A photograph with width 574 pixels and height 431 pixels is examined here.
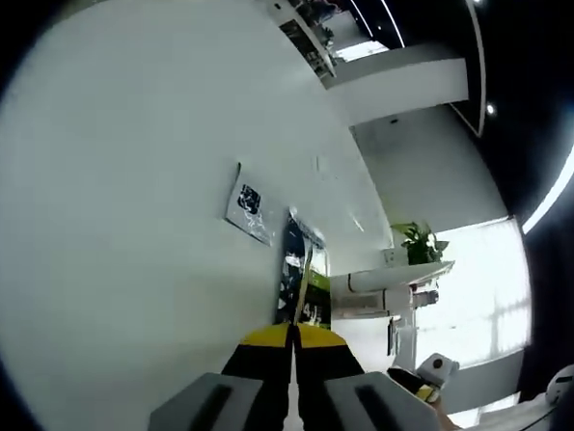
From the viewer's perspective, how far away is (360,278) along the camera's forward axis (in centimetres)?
25.9

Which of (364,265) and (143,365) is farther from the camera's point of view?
(364,265)

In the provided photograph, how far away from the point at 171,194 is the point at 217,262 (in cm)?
5.9

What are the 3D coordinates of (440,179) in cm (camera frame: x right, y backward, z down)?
(205.9, -215.7, -52.8)

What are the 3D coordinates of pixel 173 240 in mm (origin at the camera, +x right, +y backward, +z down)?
(-72, -115, 15)

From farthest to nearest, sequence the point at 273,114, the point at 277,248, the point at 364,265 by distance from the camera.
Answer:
the point at 364,265 > the point at 273,114 > the point at 277,248

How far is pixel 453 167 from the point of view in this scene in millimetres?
2083

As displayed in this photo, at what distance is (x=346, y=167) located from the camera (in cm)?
58.7

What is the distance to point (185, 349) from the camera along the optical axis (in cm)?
9.6

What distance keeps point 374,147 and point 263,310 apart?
3.289m

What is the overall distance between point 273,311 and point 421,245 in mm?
1009

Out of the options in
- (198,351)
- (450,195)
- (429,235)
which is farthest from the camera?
(450,195)

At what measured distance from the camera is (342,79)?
79.60 inches

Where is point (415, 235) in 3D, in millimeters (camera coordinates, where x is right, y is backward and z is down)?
(692, -942, 98)

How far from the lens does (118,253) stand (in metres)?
0.081

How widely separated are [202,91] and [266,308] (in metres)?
0.217

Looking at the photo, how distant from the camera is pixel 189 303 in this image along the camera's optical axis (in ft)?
0.365

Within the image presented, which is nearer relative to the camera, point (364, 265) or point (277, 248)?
point (277, 248)

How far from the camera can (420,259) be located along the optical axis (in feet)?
2.839

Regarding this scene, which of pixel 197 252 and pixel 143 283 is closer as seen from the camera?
pixel 143 283

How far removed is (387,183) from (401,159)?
18.60 inches

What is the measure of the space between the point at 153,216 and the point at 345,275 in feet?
0.824

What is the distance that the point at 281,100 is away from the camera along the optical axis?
1.018ft
